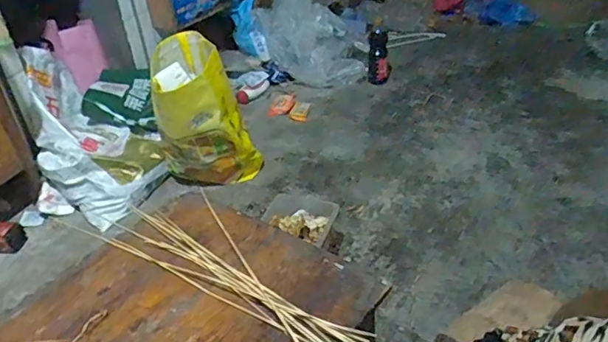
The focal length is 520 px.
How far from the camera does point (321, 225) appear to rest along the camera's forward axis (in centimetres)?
128.4

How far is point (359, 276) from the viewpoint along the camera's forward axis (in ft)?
2.797

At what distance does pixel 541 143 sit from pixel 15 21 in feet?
6.125

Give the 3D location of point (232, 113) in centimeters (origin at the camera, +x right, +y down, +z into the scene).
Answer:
(-20.1, -16.2, 146.4)

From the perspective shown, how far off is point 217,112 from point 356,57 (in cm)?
116.1

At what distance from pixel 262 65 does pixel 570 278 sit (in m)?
1.515

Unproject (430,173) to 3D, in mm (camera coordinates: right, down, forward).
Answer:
(401, 8, 1662)

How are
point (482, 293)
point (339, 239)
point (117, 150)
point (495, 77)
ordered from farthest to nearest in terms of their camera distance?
1. point (495, 77)
2. point (117, 150)
3. point (339, 239)
4. point (482, 293)

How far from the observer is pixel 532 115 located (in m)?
2.080

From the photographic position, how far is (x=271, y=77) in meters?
2.215

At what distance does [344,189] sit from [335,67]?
906mm

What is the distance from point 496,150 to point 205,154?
3.193 ft

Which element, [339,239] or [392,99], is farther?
[392,99]

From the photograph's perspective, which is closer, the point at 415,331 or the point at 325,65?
the point at 415,331

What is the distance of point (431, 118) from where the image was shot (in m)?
2.075

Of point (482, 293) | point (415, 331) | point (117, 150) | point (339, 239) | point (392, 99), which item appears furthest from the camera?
point (392, 99)

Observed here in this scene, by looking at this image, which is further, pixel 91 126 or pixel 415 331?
pixel 91 126

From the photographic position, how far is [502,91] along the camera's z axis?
234.0 cm

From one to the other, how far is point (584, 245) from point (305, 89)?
123.4 cm

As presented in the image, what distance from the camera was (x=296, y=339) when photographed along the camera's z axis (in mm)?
740

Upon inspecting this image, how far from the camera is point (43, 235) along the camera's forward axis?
1.463 m

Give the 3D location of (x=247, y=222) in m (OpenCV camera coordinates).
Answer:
(-0.104, 0.096, 0.967)

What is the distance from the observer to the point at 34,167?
148.9cm
